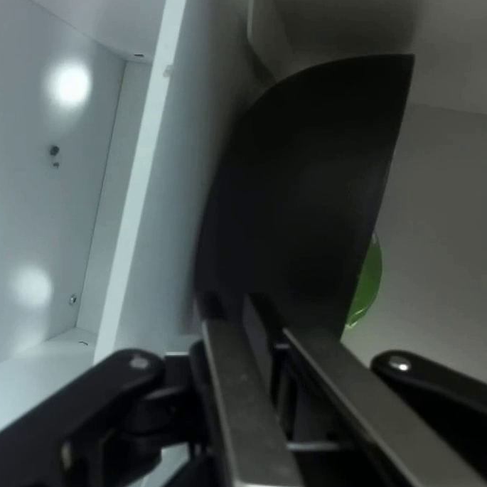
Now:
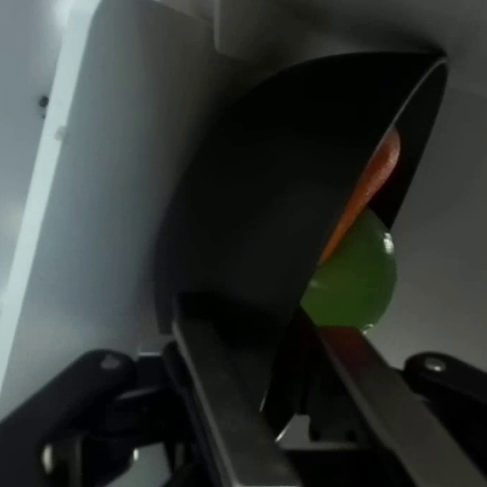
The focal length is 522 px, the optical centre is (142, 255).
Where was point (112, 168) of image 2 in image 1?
[190, 124]
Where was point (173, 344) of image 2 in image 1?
on the gripper
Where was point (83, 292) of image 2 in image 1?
[167, 245]
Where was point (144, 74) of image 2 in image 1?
[210, 44]
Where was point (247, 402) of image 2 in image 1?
on the gripper
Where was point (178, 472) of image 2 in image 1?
on the gripper
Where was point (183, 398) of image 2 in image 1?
on the gripper
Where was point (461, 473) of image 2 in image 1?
on the gripper
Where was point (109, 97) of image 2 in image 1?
[192, 55]
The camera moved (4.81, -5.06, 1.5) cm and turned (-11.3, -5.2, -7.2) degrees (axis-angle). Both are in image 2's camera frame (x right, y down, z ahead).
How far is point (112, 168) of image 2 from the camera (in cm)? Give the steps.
Match in image 1: (190, 124)
Lens distortion: small
Corrected for the turn = (190, 124) rotated by (11.3, 5.2, 7.2) degrees = (268, 16)
Parallax in x = 268 − 112 = 156 px
Pixels from centre = 268 − 142 = 126 px
Depth = (focal length × move right − pixels from centre × move ahead) / parallax = (522 × 4.81 − 126 × 1.5) / 156 = (2510.82 − 189) / 156 = 2321.82 / 156 = 14.9 cm
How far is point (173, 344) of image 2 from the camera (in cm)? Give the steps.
Match in image 1: it moves with the camera, so can't triangulate
Estimated depth ≈ 13.0 cm
